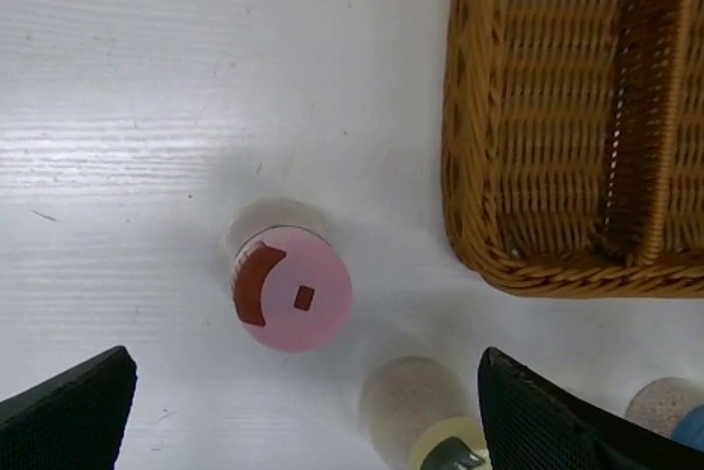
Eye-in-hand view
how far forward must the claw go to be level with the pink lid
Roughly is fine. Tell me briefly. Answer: 0.06 m in the pointing direction.
